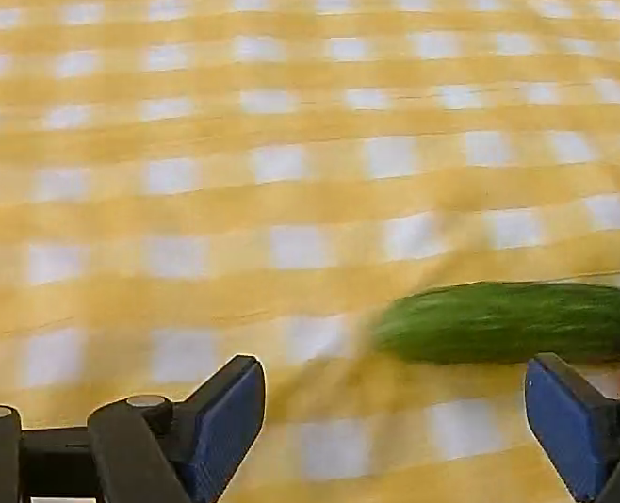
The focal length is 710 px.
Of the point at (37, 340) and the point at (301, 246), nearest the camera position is the point at (37, 340).
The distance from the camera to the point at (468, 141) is 409 mm.
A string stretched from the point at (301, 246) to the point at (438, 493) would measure 140 mm.
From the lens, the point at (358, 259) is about 352 mm away.
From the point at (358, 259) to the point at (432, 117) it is 121 mm.
